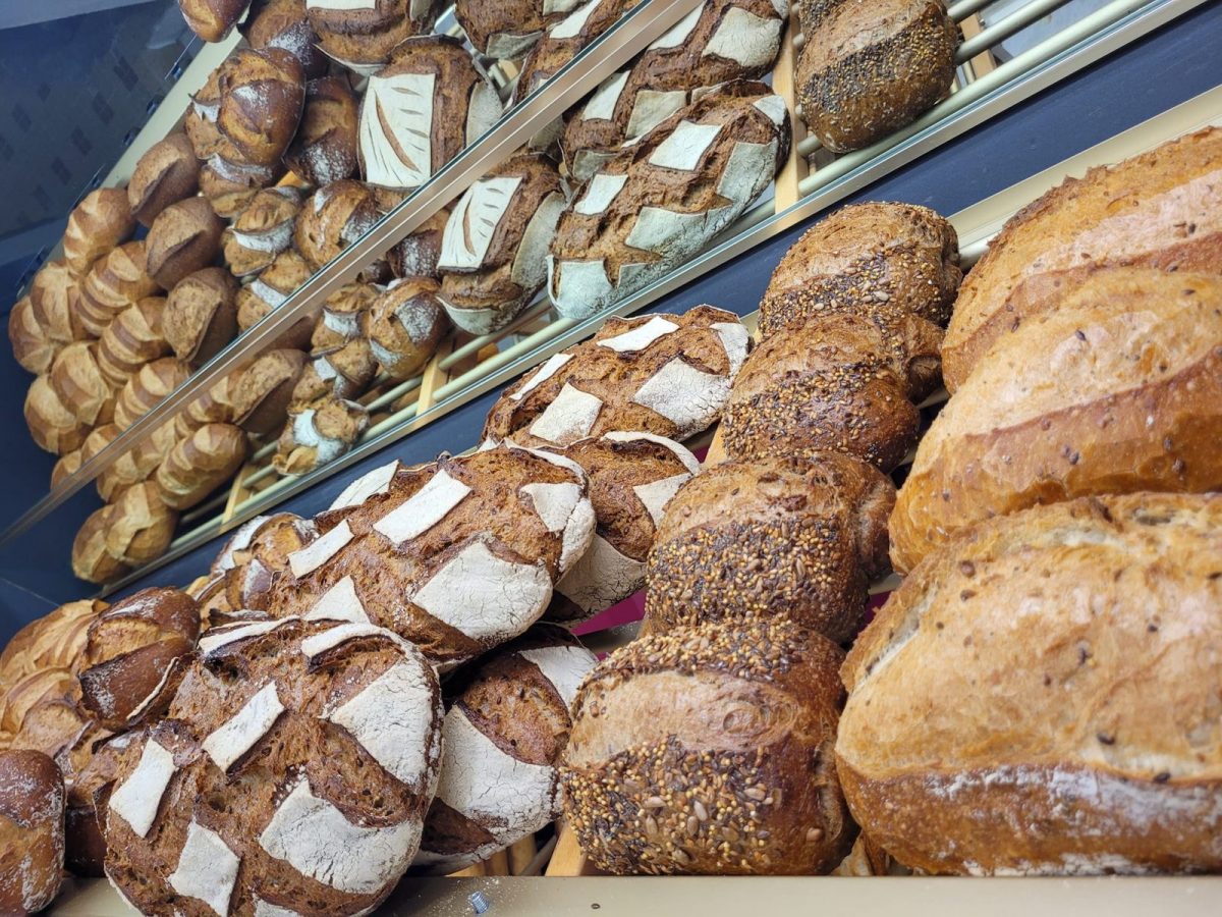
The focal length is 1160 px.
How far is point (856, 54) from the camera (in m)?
0.996
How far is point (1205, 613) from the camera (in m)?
0.461
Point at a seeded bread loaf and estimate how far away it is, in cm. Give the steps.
Location: (710, 754)
Edge pixels: (566, 791), (837, 717)
Size in the image = √((837 − 566)² + (791 − 717)²) = 281 px
Physical size ≈ 15.0 cm
Depth = focal length × physical size ÷ size in the image = 1160 × 15.0 ÷ 281 = 61.9 cm
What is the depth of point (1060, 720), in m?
0.485
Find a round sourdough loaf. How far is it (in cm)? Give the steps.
Location: (447, 551)
Edge pixels: (269, 605), (592, 509)
Size in the image = √((592 − 269)² + (605 − 509)²) = 337 px
Physical size ≈ 23.0 cm
Depth = focal length × physical size ÷ size in the image = 1160 × 23.0 ÷ 337 = 79.2 cm
